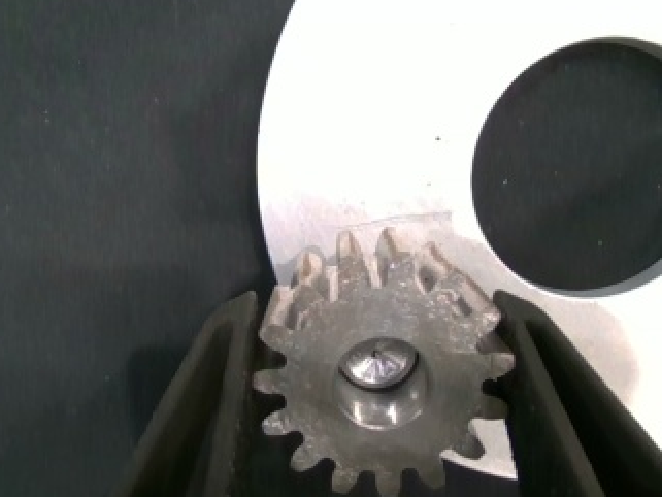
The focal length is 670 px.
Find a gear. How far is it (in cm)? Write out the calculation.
Pixel: (380, 322)
Endpoints: (271, 348), (491, 378)
Apparent size = √((491 - 271)² + (378 - 348)²) = 222 px
Physical size ≈ 3.5 cm
Depth = focal length · physical size / apparent size = 670 · 3.5 / 222 = 10.6 cm
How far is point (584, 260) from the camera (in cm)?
14.4
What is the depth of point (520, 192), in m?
0.14
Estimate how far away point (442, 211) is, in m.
0.14
